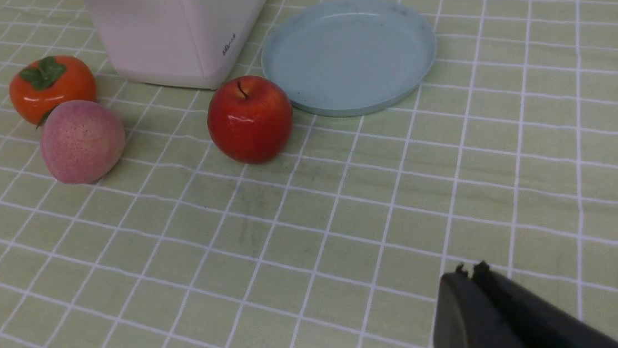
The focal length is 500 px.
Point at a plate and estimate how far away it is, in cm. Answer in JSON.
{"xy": [349, 52], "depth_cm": 55.4}
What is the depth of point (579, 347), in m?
0.082
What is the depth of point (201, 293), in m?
0.410
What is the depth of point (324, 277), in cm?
40.1
